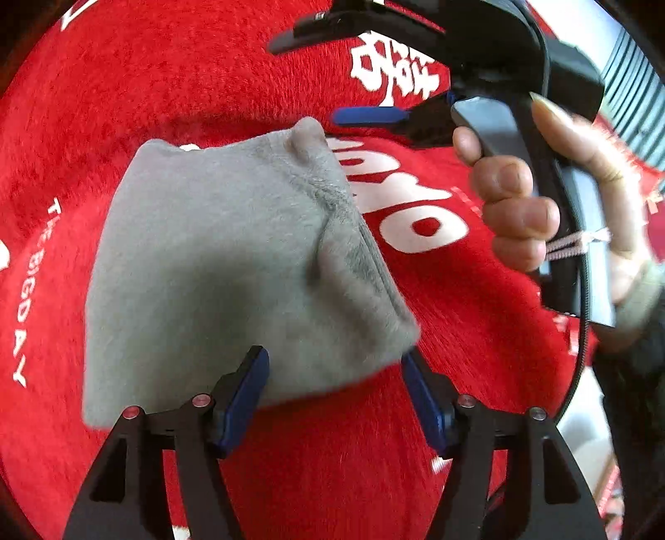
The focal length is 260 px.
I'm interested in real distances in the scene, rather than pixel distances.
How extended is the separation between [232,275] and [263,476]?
0.393ft

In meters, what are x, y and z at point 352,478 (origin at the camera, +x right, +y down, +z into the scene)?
(0.010, 0.111, 0.115)

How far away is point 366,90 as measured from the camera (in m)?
0.275

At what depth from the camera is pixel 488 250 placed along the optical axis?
0.247 meters

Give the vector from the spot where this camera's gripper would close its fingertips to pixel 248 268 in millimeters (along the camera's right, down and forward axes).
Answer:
(-53, -44, 19)

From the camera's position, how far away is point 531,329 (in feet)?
0.594

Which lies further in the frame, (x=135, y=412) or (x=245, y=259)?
(x=245, y=259)

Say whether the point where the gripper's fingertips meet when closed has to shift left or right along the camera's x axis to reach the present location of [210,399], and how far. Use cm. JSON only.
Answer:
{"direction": "left", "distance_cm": 4.1}

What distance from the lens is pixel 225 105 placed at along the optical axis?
219 millimetres

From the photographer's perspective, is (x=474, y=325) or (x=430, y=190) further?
(x=430, y=190)

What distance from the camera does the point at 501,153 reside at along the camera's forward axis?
0.087 m

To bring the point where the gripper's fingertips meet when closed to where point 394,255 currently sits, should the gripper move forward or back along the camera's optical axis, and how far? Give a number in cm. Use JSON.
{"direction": "forward", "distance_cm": 8.5}

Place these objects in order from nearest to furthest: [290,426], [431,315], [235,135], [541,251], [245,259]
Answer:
1. [541,251]
2. [290,426]
3. [245,259]
4. [431,315]
5. [235,135]

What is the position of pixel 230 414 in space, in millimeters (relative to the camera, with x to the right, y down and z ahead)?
(-34, 42, 70)

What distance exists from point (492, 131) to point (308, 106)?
25.5 cm

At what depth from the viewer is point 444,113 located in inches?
4.79

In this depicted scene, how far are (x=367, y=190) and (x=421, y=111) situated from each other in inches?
5.30

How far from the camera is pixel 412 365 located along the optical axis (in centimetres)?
10.0

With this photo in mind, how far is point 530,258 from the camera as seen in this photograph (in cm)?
9.0

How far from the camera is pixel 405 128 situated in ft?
0.510

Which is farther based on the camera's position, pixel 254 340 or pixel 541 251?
pixel 254 340

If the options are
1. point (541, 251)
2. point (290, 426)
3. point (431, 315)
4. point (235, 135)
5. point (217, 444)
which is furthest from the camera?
point (235, 135)

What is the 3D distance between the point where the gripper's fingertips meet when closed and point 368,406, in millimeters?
44

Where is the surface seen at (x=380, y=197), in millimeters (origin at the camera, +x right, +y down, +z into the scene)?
(49, -93, 264)

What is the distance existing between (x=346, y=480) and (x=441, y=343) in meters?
0.116

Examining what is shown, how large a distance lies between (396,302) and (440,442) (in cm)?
8.0

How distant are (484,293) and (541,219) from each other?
0.487 feet
